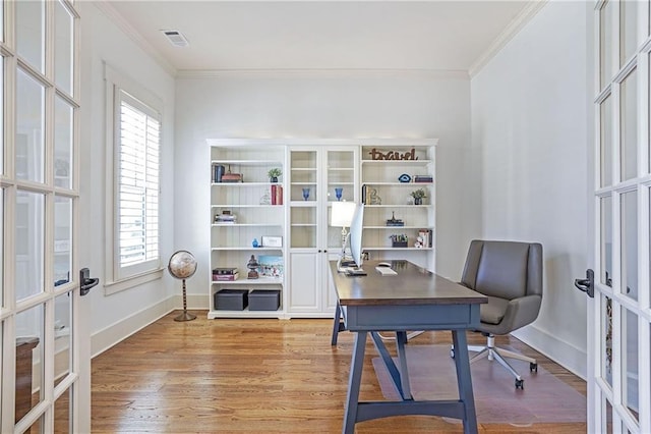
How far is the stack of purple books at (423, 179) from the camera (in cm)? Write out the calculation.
Edges: (413, 179), (433, 179)
True span ≈ 24.3 cm
Span in the image = 433 − 413 = 20 px
Focal length ≈ 370 px
Distance from the camera = focal length × true span / span in the image = 370 × 24.3 / 20 = 449.6 cm
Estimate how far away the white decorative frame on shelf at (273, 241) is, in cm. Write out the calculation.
Edges: (261, 241), (282, 241)
True span ≈ 25.8 cm
Span in the image = 282 − 261 = 21 px
Distance from the camera = focal length × true span / span in the image = 370 × 25.8 / 21 = 454.6 cm
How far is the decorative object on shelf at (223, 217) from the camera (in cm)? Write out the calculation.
Edges: (213, 217), (237, 217)
True span ≈ 29.0 cm
Span in the image = 237 − 213 = 24 px
Distance from the camera = focal length × true span / span in the image = 370 × 29.0 / 24 = 447.1 cm
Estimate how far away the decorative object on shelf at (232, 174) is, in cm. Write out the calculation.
Edges: (221, 176), (243, 176)
True span ≈ 26.5 cm
Span in the image = 243 − 221 = 22 px
Distance from the camera = focal length × true span / span in the image = 370 × 26.5 / 22 = 445.7 cm
